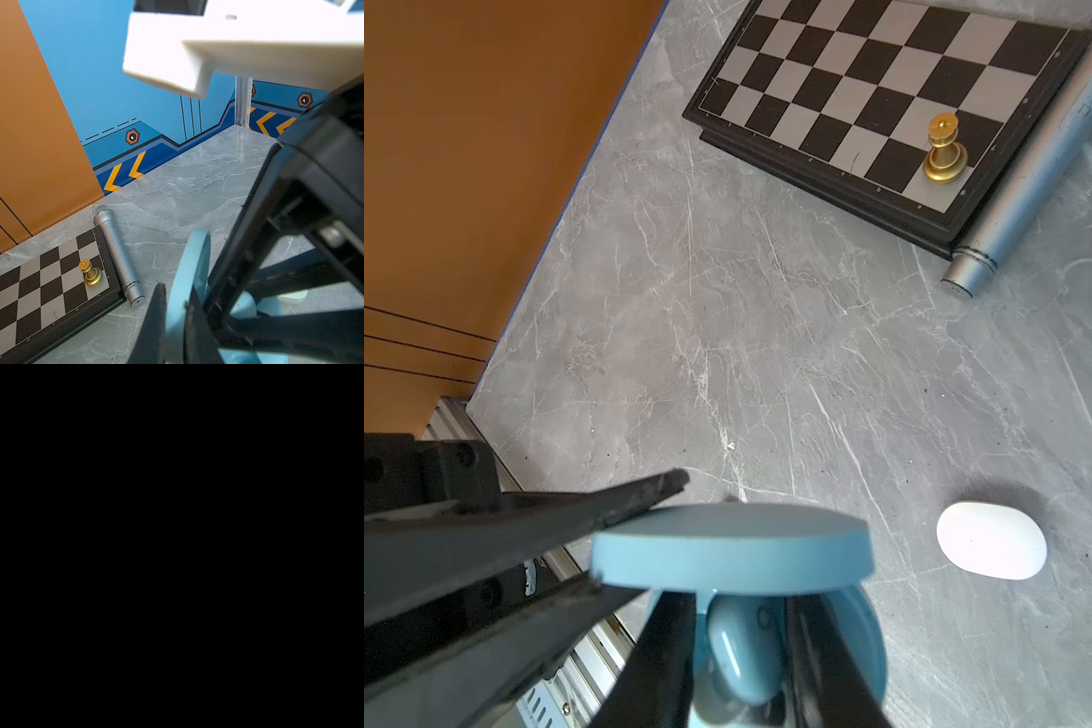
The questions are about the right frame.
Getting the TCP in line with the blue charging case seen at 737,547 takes 0.1 cm right and 2.8 cm up.
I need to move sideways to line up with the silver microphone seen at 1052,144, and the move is 21.9 cm right.
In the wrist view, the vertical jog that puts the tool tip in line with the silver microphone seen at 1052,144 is 8.0 cm up.
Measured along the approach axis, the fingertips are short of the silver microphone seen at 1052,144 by 24.5 cm.
